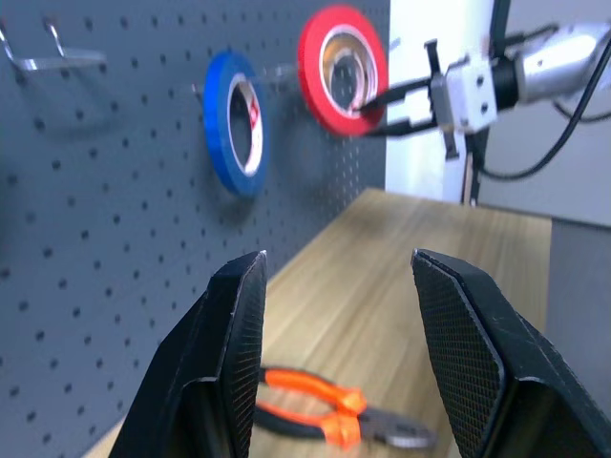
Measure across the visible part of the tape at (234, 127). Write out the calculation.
True size ≈ 11.3 cm
Edge pixels: (228, 51), (240, 195)
Size in pixels = √((240 - 228)² + (195 - 51)²) = 144 px
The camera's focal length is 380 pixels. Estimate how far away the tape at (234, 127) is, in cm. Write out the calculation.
Distance from the camera = focal length × true size / size in pixels = 380 × 11.3 / 144 = 29.8 cm
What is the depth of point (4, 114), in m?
0.20
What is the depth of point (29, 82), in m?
0.21
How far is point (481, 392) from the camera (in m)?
0.07
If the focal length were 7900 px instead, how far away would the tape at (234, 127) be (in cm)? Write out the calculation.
Distance from the camera = focal length × true size / size in pixels = 7900 × 11.3 / 144 = 619.9 cm
